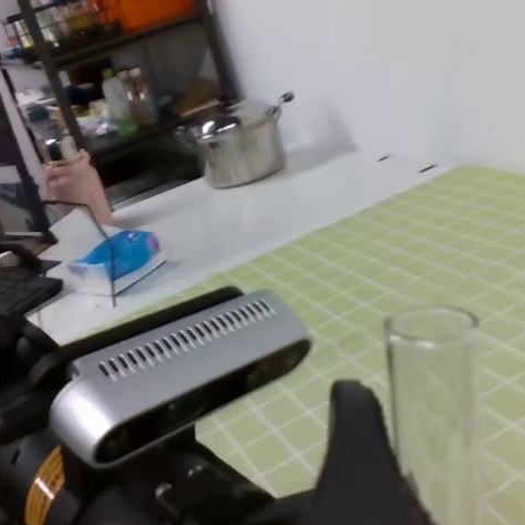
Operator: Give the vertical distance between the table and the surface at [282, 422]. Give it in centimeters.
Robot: 0.0 centimetres
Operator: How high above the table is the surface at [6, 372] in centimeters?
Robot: 24.5 centimetres
